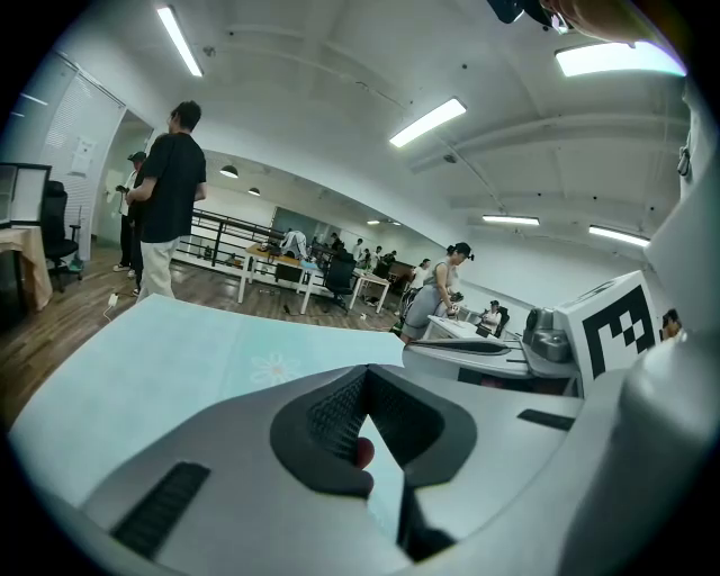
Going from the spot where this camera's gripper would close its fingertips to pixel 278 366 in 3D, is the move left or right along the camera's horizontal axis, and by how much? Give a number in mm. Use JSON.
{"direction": "left", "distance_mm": 245}

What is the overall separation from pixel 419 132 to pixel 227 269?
11.766 feet

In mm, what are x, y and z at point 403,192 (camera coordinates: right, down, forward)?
(906, -2032, 3400)

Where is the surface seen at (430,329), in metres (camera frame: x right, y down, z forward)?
(0.732, 0.468, 1.717)

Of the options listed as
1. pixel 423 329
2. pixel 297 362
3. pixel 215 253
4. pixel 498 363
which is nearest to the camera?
pixel 498 363

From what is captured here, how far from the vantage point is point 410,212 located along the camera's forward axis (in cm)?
359.5

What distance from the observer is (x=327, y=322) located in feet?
7.692

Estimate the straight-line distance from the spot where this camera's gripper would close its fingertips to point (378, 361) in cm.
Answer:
58.1

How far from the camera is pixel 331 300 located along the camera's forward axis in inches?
128.83

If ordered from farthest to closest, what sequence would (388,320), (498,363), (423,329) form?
(388,320) > (423,329) > (498,363)

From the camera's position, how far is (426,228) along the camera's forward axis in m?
3.880

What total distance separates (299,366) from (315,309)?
7.269 ft

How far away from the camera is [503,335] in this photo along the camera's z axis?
10.003 ft

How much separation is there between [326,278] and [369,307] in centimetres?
123.4

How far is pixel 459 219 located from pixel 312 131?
13.928ft

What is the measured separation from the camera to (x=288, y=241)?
2.137 meters

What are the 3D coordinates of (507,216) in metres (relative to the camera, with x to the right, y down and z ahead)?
(2.784, -1.318, 2.520)

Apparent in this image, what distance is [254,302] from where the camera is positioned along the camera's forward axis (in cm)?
207.2

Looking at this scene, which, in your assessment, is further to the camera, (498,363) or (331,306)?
(331,306)

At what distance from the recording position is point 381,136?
248.5cm

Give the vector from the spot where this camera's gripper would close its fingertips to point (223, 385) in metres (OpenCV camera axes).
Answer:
(-0.325, 0.176, 0.181)

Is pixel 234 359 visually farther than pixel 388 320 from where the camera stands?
No

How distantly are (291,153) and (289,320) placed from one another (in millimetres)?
2697

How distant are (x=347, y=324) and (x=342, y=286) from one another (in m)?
0.900

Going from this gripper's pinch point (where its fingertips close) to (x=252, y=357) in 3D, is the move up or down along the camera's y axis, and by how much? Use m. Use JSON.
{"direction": "down", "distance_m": 0.152}

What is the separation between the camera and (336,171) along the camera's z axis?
2740 millimetres

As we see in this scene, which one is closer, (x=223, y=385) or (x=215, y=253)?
(x=223, y=385)
